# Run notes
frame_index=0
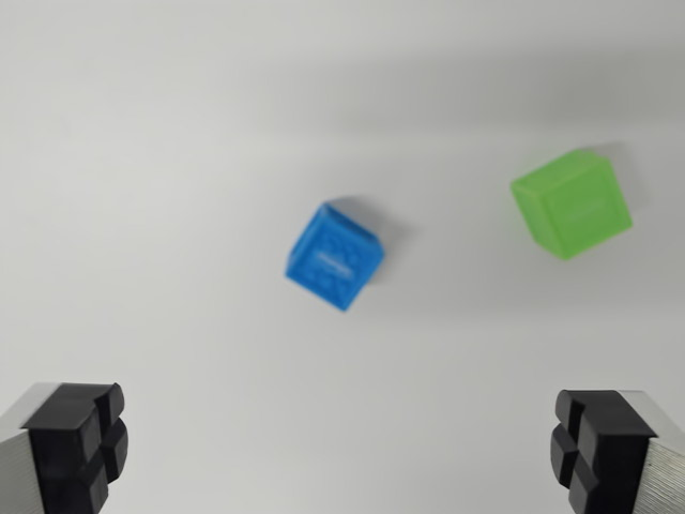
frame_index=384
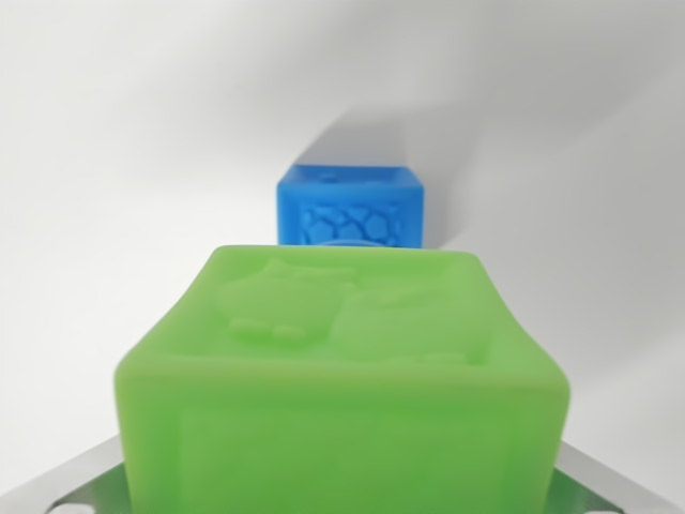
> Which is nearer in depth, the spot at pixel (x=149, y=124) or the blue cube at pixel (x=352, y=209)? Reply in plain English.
That would be the blue cube at pixel (x=352, y=209).
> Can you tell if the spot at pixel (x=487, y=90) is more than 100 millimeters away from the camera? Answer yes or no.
Yes
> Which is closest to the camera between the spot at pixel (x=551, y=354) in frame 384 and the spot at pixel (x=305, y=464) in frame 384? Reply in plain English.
The spot at pixel (x=305, y=464) in frame 384 is nearer.
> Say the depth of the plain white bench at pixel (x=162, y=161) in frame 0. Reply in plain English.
That's 413 millimeters.
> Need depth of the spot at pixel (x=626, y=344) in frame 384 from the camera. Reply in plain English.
It's roughly 270 millimeters from the lens.
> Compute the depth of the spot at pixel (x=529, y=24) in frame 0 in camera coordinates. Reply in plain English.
About 394 millimeters.
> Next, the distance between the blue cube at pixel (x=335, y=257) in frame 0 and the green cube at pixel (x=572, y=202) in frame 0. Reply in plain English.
That's roughly 169 millimeters.
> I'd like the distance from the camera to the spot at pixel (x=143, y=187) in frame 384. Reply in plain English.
248 millimeters, roughly.
